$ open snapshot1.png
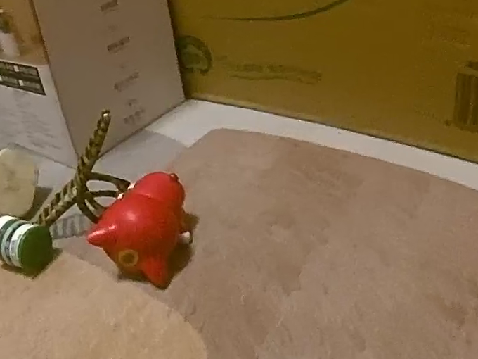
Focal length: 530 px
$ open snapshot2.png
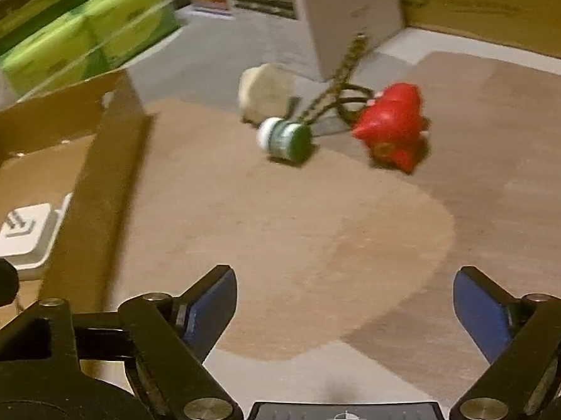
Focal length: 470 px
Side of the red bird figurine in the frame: right.
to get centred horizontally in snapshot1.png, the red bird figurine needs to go right.
